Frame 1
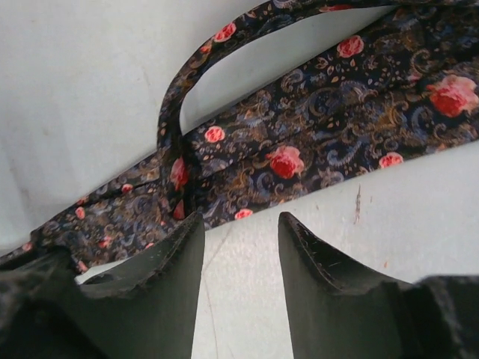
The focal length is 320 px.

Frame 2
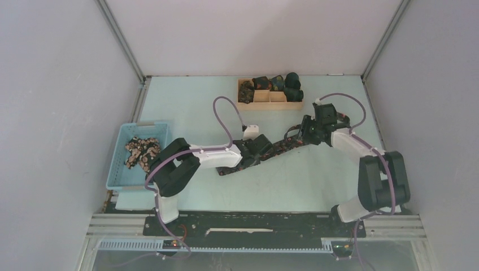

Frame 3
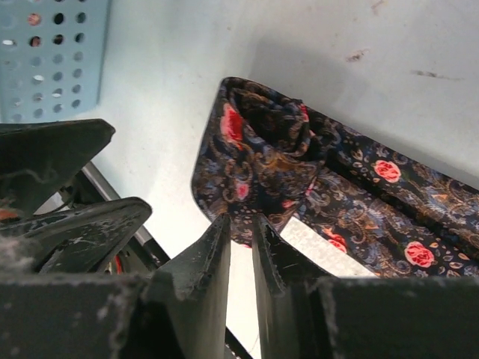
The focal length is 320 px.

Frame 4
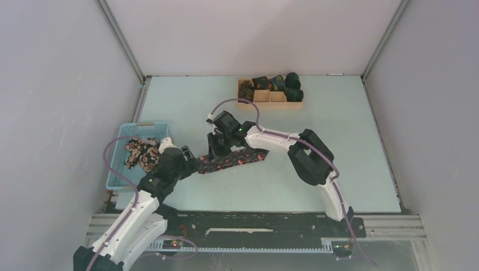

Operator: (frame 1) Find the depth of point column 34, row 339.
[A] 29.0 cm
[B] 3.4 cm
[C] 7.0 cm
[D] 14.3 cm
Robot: B
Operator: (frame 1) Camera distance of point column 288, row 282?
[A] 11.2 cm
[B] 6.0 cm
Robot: A
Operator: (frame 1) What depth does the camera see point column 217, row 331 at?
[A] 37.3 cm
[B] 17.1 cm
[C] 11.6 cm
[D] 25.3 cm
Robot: D
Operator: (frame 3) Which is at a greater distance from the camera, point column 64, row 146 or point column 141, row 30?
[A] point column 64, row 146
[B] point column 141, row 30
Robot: B
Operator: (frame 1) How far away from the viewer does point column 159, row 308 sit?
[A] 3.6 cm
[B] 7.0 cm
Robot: B
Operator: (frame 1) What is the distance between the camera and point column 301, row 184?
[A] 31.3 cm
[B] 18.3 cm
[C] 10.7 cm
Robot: B
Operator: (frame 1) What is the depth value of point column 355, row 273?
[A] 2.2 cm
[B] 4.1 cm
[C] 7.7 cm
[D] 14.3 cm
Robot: C
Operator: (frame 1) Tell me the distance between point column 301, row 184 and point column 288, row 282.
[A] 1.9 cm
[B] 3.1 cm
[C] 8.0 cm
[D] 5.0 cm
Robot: C
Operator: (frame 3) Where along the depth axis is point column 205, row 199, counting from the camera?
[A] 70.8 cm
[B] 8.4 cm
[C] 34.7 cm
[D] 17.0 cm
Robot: D
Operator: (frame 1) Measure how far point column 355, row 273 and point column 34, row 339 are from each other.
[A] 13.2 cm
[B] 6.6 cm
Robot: B
